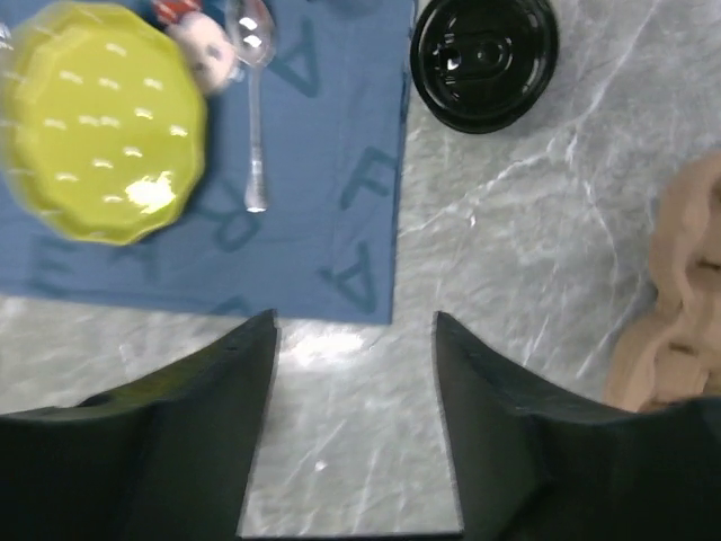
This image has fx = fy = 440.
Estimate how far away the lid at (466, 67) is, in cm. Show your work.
True size ≈ 9.1 cm
Edges: (411, 67), (554, 67)
Apparent size = 554 − 411 = 143 px
Distance = focal length × true size ÷ apparent size = 440 × 9.1 ÷ 143 = 28.0 cm
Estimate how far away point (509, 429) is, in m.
0.067
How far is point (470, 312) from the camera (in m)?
0.371
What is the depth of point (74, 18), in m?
0.360
